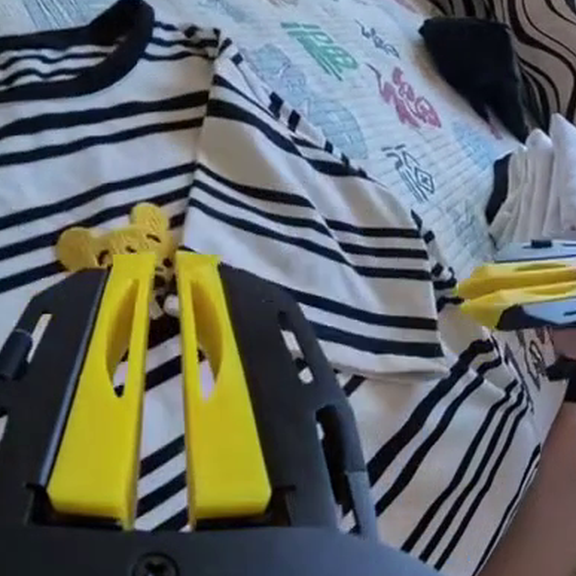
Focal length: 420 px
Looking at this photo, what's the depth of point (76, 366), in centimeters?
7.7 centimeters.
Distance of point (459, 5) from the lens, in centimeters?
119.1 centimeters.
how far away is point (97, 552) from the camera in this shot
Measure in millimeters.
47 millimeters.
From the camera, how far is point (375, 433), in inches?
11.9 inches.
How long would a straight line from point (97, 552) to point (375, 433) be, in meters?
0.280 meters.
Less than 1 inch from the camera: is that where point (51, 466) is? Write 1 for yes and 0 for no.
0
